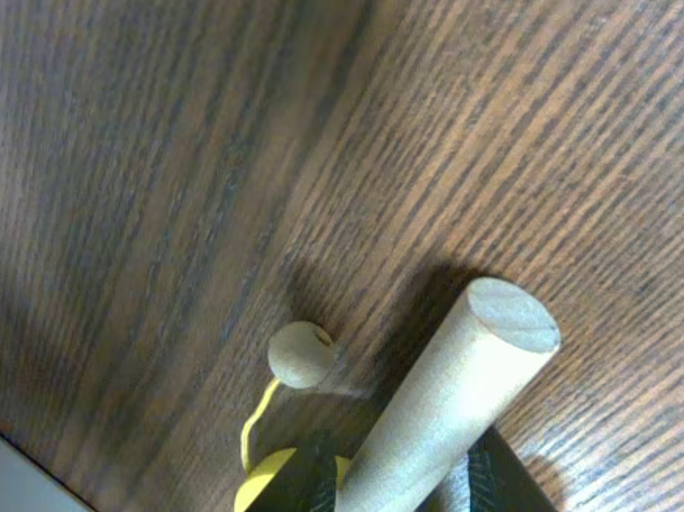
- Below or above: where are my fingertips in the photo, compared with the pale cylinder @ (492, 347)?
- Below.
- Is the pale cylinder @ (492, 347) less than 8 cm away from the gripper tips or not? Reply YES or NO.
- YES.
